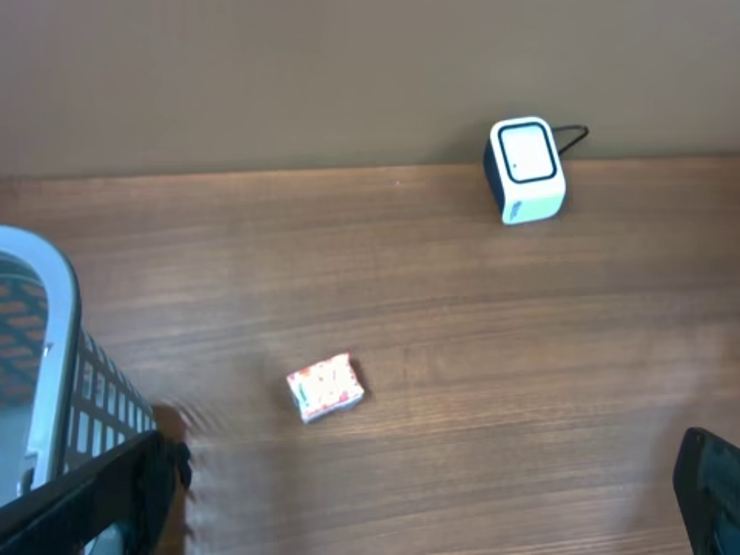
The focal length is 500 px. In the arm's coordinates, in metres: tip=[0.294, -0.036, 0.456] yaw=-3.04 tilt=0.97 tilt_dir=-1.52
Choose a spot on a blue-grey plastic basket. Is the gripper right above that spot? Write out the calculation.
Blue-grey plastic basket: pixel (40, 406)
Spot straight below the gripper: (387, 536)
Offset right in the picture ≈ -0.197 m
Offset up in the picture ≈ 0.052 m
Picture right, in the arm's axes = (cos(yaw), sin(yaw)) = (cos(-3.04), sin(-3.04)) = (-0.995, -0.101)
Picture up, in the arm's axes = (-sin(yaw), cos(yaw)) = (0.101, -0.995)
Move = offset right · picture right + offset up · picture up = -0.197 · (-0.995, -0.101) + 0.052 · (0.101, -0.995) = (0.201, -0.032) m
Goal = tip + move = (0.294, -0.036) + (0.201, -0.032) = (0.495, -0.068) m
Length of the move = √(0.201² + (-0.032)²) = 0.204 m
Lined up (within 0.02 m)? 0.204 ≥ 0.02, so no
